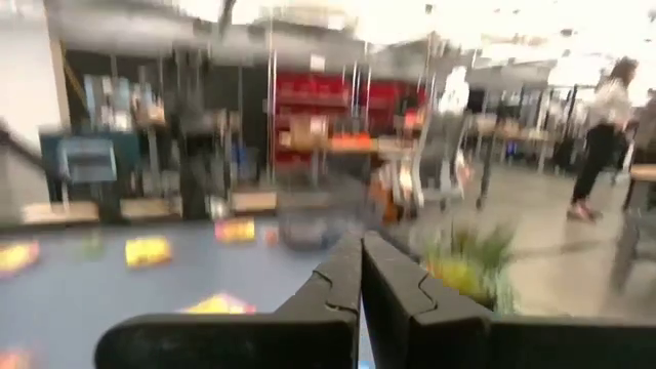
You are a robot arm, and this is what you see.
<question>How far into the scene is the surface at (99, 263), counting from the camera?</question>
<answer>0.52 m</answer>
<question>The surface at (568, 238) — depth?</question>
<answer>3.07 m</answer>
<question>i need the depth for the surface at (37, 245)</question>
<answer>0.57 m</answer>
<question>Find the real distance, not the image one, between the surface at (568, 238) and the surface at (401, 97).</question>
<answer>2.44 m</answer>
